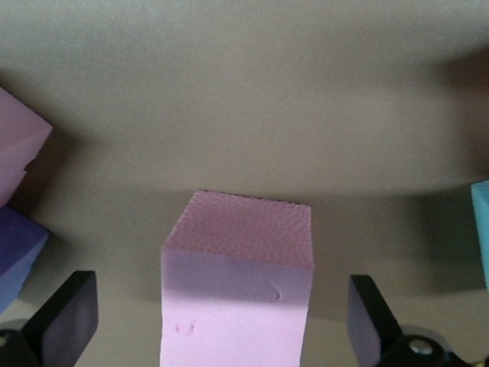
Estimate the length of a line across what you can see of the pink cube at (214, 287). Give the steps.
Physical size ≈ 6.0 cm
Endpoints: (160, 279), (308, 302)
Apparent size = √((308 − 160)² + (302 − 279)²) = 150 px
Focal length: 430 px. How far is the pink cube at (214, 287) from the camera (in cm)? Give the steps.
Distance from the camera = focal length × physical size / apparent size = 430 × 6.0 / 150 = 17.2 cm
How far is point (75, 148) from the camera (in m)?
0.230
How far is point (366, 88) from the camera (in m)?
0.202
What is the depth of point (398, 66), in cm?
19.7
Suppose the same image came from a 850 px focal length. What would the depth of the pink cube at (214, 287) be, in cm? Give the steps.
Distance from the camera = focal length × physical size / apparent size = 850 × 6.0 / 150 = 34.0 cm
